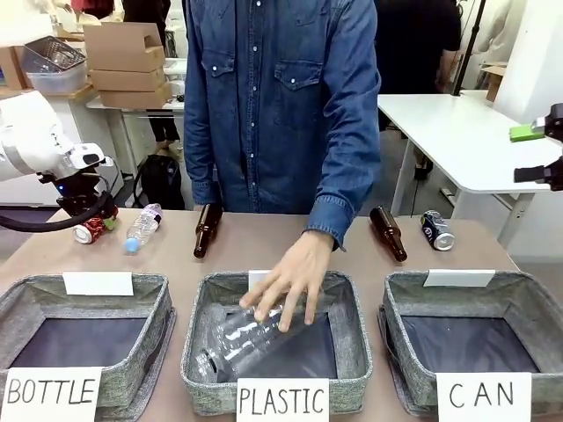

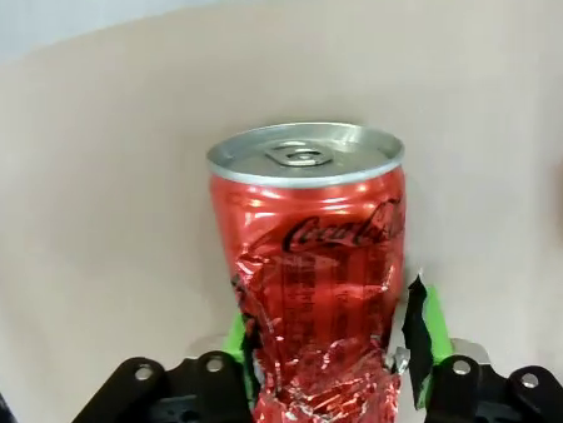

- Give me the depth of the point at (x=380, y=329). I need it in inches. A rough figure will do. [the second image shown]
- 5 inches.
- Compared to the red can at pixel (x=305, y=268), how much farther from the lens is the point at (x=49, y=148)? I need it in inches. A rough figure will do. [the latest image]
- 1 inch.
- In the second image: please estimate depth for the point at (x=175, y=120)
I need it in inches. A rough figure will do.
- 5 inches.
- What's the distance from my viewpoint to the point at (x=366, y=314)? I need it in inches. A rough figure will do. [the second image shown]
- 5 inches.
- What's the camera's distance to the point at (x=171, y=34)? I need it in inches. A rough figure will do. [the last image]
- 5 inches.
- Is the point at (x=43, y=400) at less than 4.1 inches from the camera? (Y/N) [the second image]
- N.
